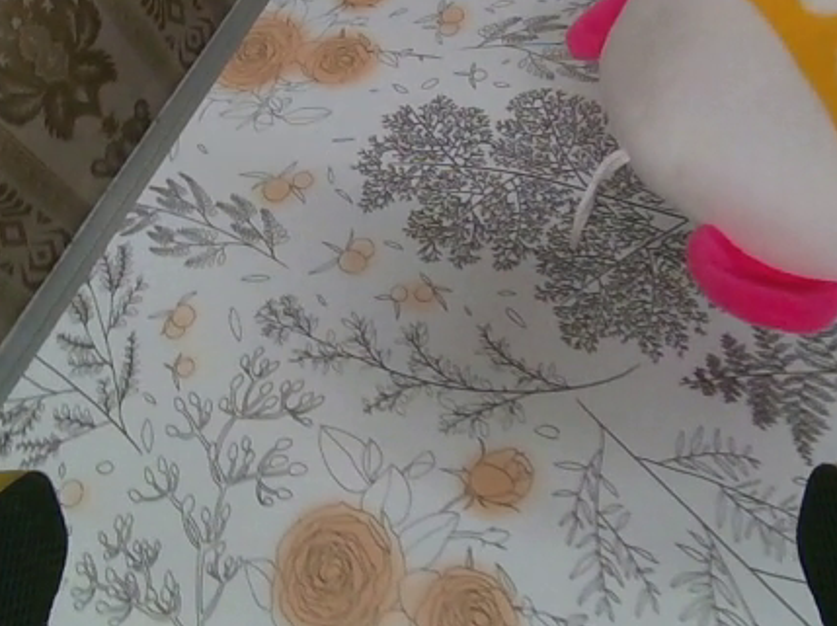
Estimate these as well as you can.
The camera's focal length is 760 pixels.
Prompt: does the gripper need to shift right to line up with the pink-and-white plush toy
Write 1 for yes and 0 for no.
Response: 1

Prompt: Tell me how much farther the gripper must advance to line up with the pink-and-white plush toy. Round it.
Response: about 11 centimeters

